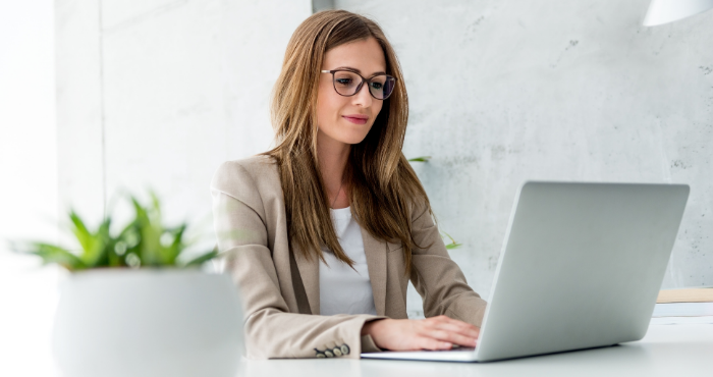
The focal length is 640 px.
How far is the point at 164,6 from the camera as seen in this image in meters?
4.29

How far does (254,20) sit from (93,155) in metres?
1.84

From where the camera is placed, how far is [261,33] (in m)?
3.64

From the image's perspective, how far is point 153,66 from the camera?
4.36 metres

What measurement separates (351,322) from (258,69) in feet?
9.14

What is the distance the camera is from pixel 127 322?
0.47 metres

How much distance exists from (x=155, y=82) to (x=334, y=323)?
362 cm

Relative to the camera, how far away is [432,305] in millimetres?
1794

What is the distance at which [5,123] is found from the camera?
14.0ft

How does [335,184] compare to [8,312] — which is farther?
[8,312]

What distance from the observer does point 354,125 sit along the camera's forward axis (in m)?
1.82

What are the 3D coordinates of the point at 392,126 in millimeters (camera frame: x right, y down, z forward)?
(113, -193, 1995)

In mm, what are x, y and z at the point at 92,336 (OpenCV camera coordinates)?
(-194, 109, 469)

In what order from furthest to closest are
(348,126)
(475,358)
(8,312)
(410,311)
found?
(8,312) → (410,311) → (348,126) → (475,358)

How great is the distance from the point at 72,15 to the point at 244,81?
76.1 inches

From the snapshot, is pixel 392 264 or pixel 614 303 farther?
pixel 392 264

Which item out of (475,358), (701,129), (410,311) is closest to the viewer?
(475,358)

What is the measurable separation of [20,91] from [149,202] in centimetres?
456

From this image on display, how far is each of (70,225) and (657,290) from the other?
0.97 m

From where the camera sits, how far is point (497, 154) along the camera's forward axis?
281 centimetres

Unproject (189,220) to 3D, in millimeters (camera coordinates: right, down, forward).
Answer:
(-128, 25, 490)

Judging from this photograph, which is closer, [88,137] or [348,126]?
[348,126]

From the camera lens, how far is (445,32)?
2.98m
